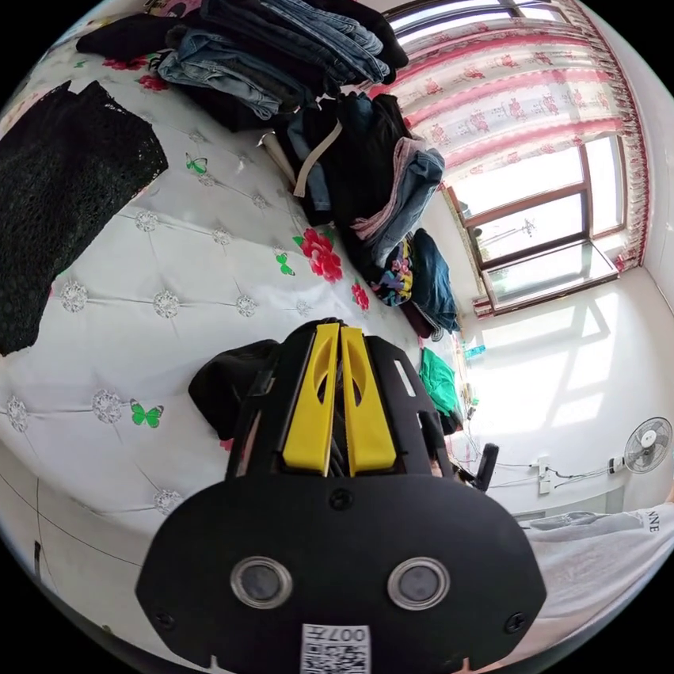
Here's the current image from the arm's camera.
point column 236, row 155 z distance from camera: 0.38 m.
nearest pick (point column 508, row 184, point column 299, row 404): Point column 299, row 404.
farther of point column 451, row 256 and point column 422, row 454: Point column 451, row 256.
Distance (point column 508, row 184, point column 299, row 404): 2.56 m.
camera depth of point column 475, row 201: 1.67 m.
measured depth of point column 493, row 285: 2.22 m.
